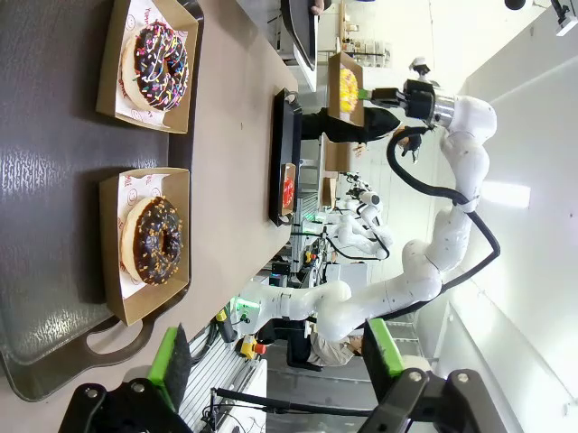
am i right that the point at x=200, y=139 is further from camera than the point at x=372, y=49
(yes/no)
no
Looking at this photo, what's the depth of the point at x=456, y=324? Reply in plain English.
Along the camera's viewing axis, the point at x=456, y=324 is 11.8 feet out.
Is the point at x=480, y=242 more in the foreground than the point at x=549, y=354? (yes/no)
no
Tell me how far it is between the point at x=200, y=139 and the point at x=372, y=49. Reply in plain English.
The vector from the point at x=200, y=139 to the point at x=372, y=49 has a length of 15.0 feet.
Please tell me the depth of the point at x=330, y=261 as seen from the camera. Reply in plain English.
Looking through the camera, the point at x=330, y=261 is about 9.8 feet away.
